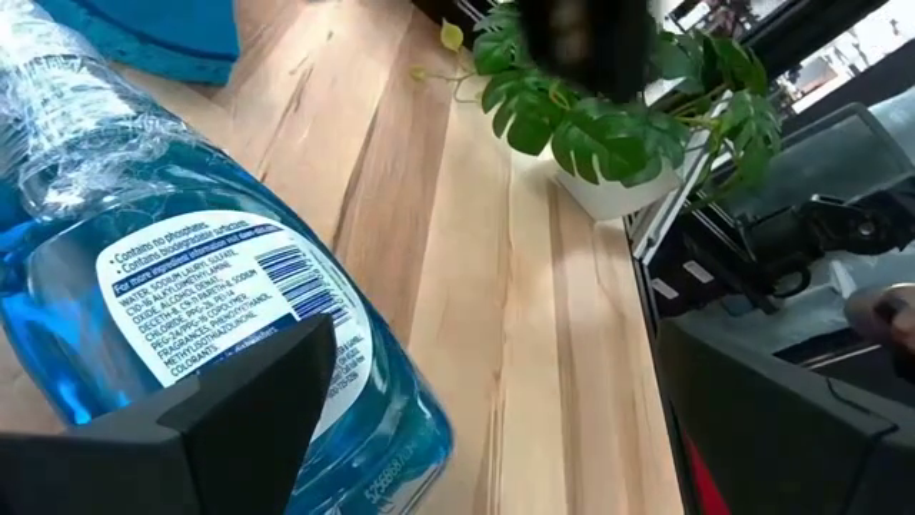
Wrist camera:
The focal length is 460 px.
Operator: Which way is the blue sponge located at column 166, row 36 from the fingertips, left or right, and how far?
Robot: left 0.114 m
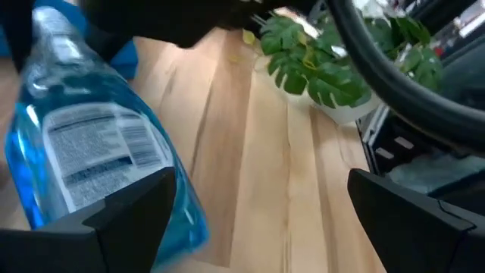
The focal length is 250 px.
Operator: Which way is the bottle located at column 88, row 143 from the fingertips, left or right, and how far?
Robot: left 0.083 m
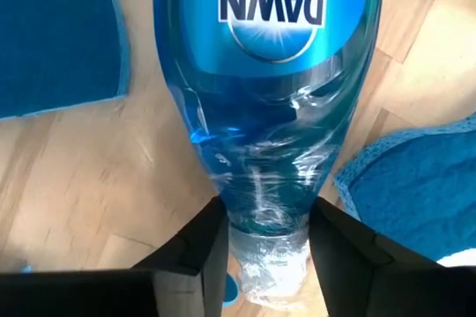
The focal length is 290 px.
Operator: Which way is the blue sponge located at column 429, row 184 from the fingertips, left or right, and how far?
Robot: right 0.072 m
